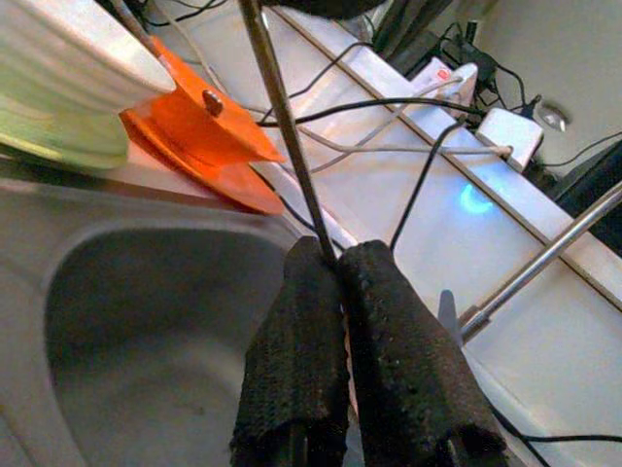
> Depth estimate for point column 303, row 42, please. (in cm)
57.7
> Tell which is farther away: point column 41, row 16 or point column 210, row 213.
point column 210, row 213
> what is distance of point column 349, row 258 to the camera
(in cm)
8.8
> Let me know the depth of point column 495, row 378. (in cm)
49.7
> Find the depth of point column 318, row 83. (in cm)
56.6
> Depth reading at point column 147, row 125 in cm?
37.7
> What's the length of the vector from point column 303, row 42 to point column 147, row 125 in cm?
30.5
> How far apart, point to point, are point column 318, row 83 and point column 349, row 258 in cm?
52.5
